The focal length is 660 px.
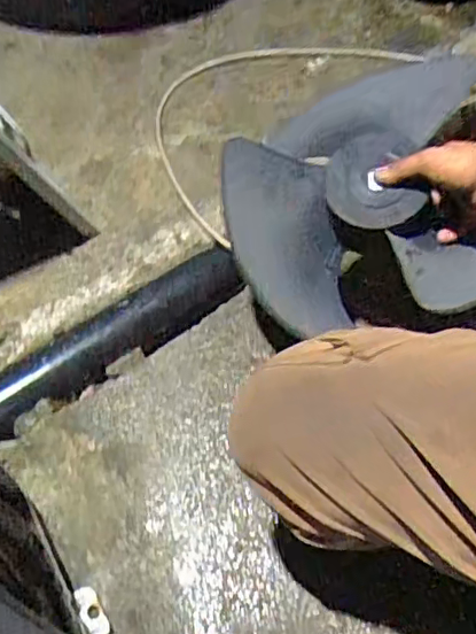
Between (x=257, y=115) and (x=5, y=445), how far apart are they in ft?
2.390

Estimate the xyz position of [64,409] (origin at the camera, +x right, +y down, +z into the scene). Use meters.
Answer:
(-0.233, 0.125, 0.876)

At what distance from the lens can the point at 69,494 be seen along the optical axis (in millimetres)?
784

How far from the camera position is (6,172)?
2.969 ft

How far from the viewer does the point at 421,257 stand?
0.773 m

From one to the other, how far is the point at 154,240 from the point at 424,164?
1.460 ft

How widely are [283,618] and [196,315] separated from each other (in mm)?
454

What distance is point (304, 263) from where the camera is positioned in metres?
0.820

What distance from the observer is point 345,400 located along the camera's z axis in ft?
1.678

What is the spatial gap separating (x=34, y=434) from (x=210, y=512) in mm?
249

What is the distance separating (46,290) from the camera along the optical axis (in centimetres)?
99.3

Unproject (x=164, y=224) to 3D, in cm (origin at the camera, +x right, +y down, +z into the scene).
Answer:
(-11.5, -14.1, 105.9)

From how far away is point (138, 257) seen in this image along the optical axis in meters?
1.033

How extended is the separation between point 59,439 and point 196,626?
296 millimetres

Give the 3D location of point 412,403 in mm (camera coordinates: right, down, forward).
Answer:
(135, 68, 505)

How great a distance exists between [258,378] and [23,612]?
0.319 m

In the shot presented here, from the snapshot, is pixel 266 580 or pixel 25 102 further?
pixel 25 102

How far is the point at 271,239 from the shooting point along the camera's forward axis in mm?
812

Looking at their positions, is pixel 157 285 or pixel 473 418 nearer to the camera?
pixel 473 418

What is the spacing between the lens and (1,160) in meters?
0.880

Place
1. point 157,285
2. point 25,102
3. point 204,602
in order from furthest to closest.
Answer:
point 25,102
point 157,285
point 204,602

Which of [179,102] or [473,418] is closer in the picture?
[473,418]

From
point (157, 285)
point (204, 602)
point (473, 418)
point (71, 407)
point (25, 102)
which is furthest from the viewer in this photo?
point (25, 102)
